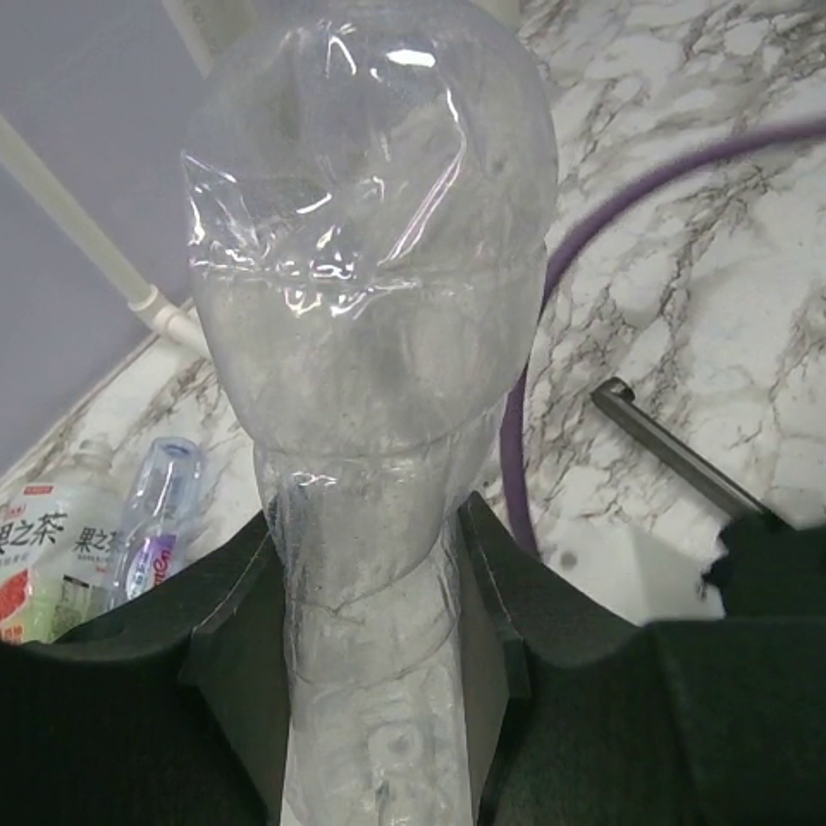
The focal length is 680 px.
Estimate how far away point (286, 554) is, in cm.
11.8
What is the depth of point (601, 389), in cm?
49.3
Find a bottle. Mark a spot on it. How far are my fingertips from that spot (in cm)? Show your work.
Where the fingertips would meet: pixel (381, 507), depth ≈ 14.9 cm
Bottle: pixel (55, 532), depth ≈ 50.4 cm
Ahead = object depth - fingertip depth = 50.4 - 14.9 = 35.5 cm
Right of the fingertips ≈ -26.1 cm
Down from the fingertips ≈ 6.5 cm
Straight-line distance = √(ahead² + right² + down²) = √(35.5² + (-26.1)² + 6.5²) = 44.5 cm
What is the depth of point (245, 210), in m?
0.102
